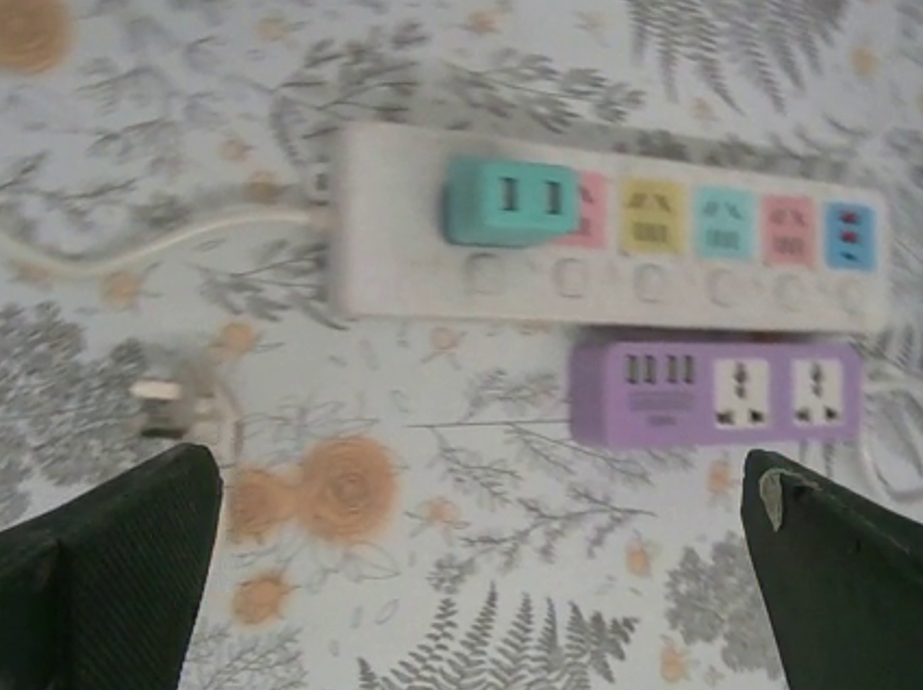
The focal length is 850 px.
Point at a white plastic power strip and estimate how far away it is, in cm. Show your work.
Position in the image: (652, 259)
Opposite edges: (607, 323), (613, 154)
Apparent size = √((613 - 607)² + (323 - 154)²) = 169 px
Actual size ≈ 7.7 cm
Depth = focal length × actual size / apparent size = 850 × 7.7 / 169 = 38.7 cm
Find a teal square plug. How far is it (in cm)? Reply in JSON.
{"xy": [511, 200], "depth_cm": 31.2}
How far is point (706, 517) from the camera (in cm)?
43.8
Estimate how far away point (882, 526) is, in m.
0.102
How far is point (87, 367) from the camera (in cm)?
32.3
